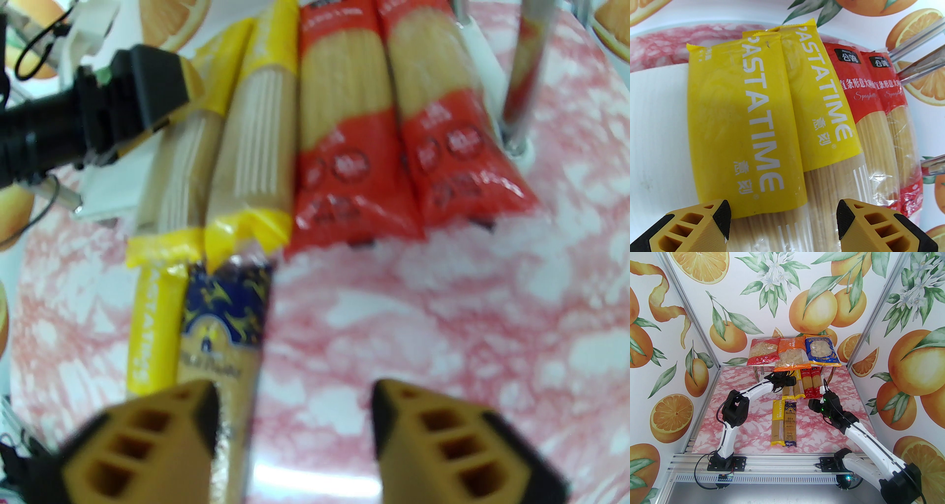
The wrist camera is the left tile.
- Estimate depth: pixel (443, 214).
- Pixel (443, 214) sits about 16.1 centimetres away.
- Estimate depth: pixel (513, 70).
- Pixel (513, 70) sits about 13.0 centimetres away.
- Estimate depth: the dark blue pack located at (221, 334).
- The dark blue pack located at (221, 334) sits about 25.6 centimetres away.
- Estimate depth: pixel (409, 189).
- Pixel (409, 189) sits about 17.4 centimetres away.
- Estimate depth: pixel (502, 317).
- Pixel (502, 317) sits about 20.7 centimetres away.
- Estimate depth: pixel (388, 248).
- Pixel (388, 248) sits about 26.0 centimetres away.
